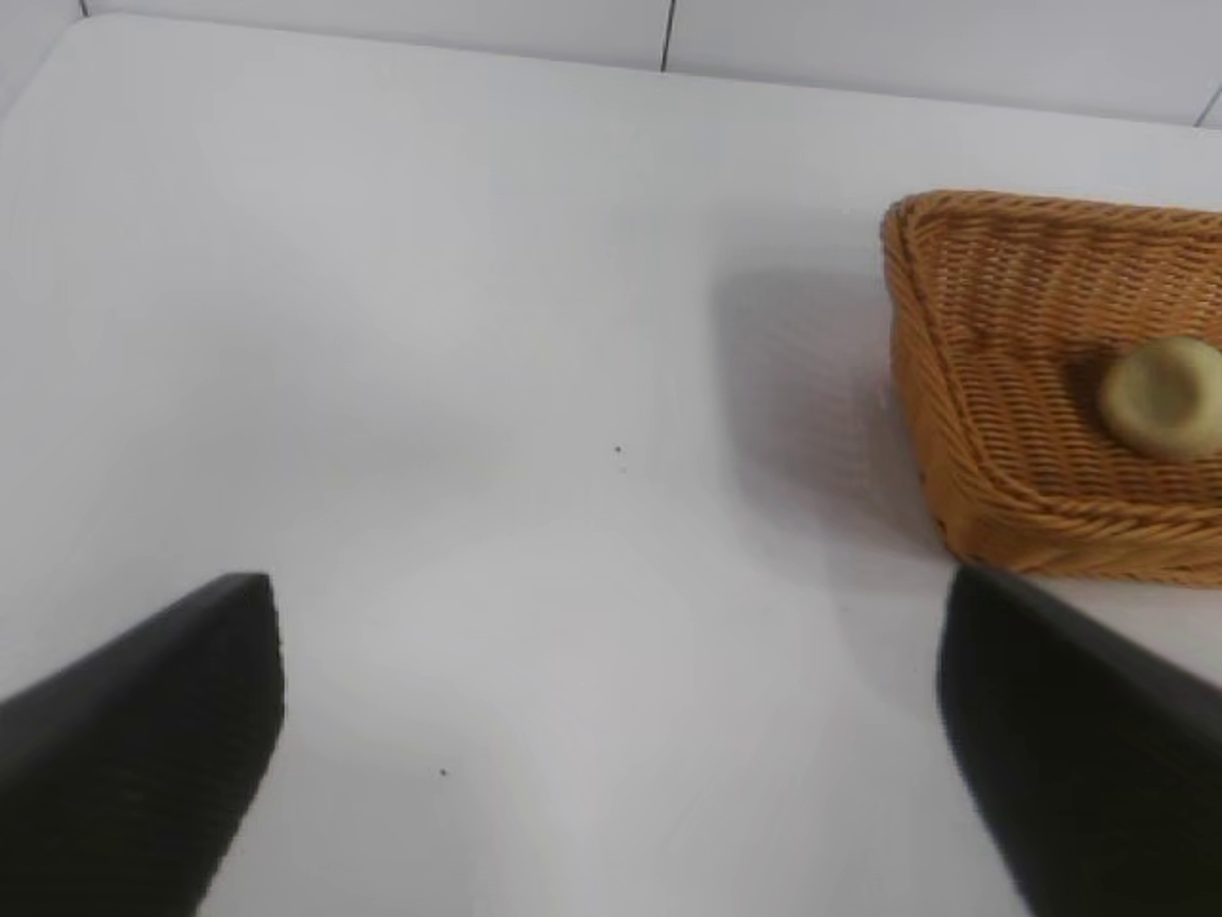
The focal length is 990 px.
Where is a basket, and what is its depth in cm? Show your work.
Position in the image: (1020, 295)
Edge pixels: (1053, 199), (1053, 574)
Size in the image = 574 - 199 = 375 px
True size ≈ 17.8 cm
Depth = focal length * true size / size in the image = 990 * 17.8 / 375 = 47.0 cm
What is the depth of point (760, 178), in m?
0.603
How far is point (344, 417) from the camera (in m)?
0.458
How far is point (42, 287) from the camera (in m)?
0.486
